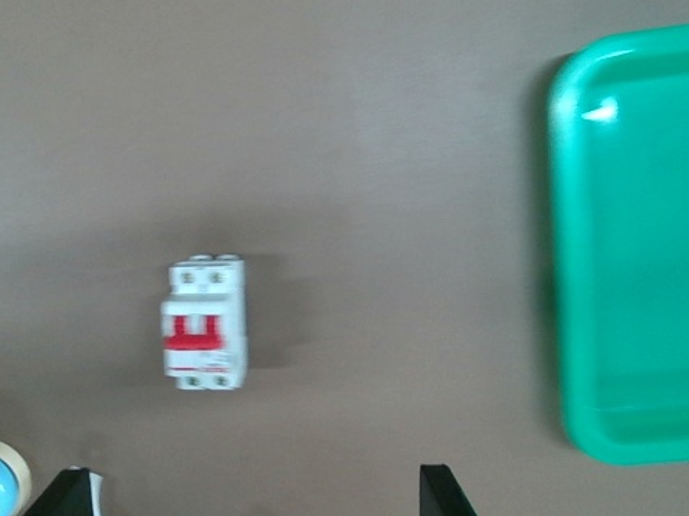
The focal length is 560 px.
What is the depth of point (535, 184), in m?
0.35
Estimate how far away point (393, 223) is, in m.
0.36
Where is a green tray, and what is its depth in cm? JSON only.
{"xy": [649, 117], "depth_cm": 34.3}
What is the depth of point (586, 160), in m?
0.34
